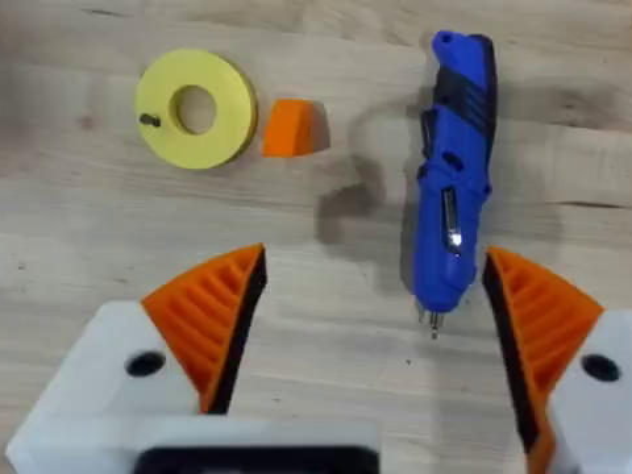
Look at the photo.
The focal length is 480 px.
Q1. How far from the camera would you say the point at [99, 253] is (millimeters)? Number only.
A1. 422

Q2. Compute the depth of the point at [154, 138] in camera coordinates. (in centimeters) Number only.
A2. 38

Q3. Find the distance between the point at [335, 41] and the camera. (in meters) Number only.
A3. 0.37

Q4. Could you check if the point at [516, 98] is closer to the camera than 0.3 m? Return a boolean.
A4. false

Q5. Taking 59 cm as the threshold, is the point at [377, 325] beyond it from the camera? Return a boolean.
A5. false

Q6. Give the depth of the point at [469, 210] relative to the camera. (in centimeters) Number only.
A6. 34

